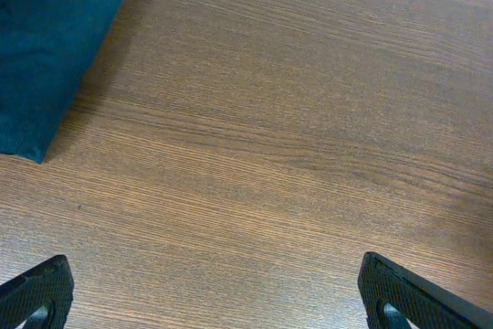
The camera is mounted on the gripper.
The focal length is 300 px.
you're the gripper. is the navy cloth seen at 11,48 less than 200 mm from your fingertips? No.
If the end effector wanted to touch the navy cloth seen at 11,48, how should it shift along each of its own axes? 187 mm left, then 50 mm up, then 214 mm forward.
